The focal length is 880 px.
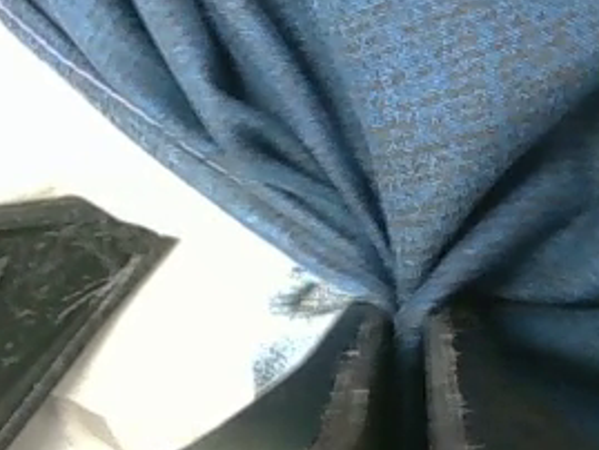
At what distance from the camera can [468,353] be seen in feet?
0.357

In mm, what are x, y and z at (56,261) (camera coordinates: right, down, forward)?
(-48, 7, 188)

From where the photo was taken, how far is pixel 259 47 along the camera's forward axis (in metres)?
0.133

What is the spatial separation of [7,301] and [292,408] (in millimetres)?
110

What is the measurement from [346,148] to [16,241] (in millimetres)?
87

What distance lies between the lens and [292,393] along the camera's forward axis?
0.099m

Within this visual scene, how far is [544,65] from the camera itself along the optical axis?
0.378 feet

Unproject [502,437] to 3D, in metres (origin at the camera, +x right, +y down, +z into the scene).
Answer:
(0.019, 0.020, 0.082)

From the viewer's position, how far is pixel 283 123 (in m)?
0.137

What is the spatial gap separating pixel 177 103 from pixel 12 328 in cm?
7.0

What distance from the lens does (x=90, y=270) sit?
187mm

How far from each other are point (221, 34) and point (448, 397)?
0.230ft

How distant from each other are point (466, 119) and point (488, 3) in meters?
0.016

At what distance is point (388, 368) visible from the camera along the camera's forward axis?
126 mm

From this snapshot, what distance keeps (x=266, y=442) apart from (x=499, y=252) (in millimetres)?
55

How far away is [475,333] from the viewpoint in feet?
0.387

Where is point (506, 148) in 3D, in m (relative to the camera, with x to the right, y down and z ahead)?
(0.029, -0.011, 0.119)

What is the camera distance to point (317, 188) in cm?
13.6
